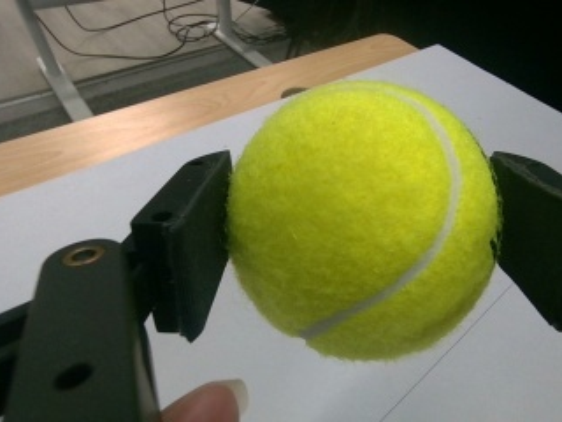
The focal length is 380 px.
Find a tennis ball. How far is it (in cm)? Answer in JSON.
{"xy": [362, 218], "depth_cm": 7.8}
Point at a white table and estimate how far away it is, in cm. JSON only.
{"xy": [527, 370], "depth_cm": 25.0}
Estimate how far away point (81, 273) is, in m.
0.067
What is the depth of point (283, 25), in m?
2.049
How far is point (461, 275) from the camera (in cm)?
8.2
